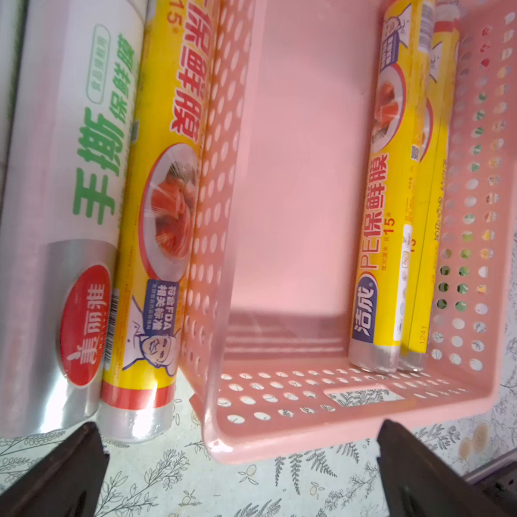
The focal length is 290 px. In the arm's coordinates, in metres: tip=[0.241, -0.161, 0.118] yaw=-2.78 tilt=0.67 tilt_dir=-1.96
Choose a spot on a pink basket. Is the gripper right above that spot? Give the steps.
Pink basket: at (282, 397)
Going straight down, the gripper lands at: (215, 396)
Gap right in the picture ≈ 0.050 m
Gap up in the picture ≈ -0.020 m
Picture right, in the arm's axes = (cos(yaw), sin(yaw)) = (cos(-2.78), sin(-2.78)) = (-0.935, -0.354)
Picture up, in the arm's axes = (-sin(yaw), cos(yaw)) = (0.354, -0.935)
Move = gap right × picture right + gap up × picture up = 0.050 × (-0.935, -0.354) + (-0.020) × (0.354, -0.935) = (-0.054, 0.001) m
New position = tip + move = (0.241, -0.161) + (-0.054, 0.001) = (0.187, -0.160) m
Distance to move = √((-0.054)² + 0.001²) = 0.054 m
Lined up (within 0.02 m)? 0.054 ≥ 0.02, so no
